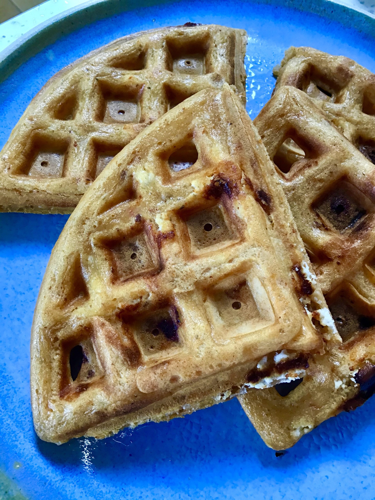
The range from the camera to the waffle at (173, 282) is 15.9 cm.
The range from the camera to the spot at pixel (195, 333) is 15.5 cm.
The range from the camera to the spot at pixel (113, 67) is 22.1 cm.
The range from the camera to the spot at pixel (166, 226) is 16.4 cm.
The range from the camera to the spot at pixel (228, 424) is 18.1 cm.
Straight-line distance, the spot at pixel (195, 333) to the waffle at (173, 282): 1.7 cm.
